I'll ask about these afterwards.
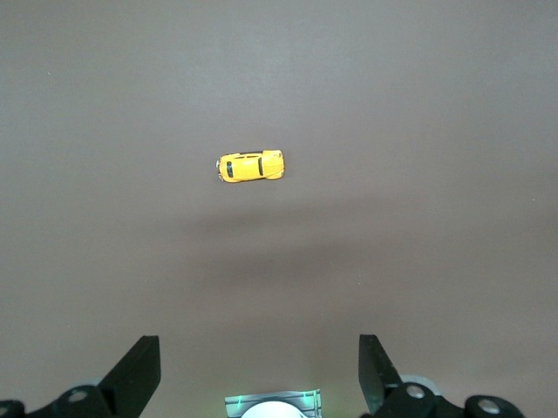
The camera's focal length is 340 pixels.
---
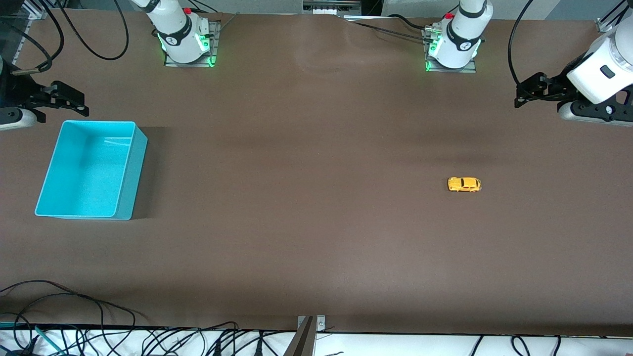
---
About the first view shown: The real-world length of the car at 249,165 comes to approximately 10.6 centimetres.
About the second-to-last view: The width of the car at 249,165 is 4.5 centimetres.
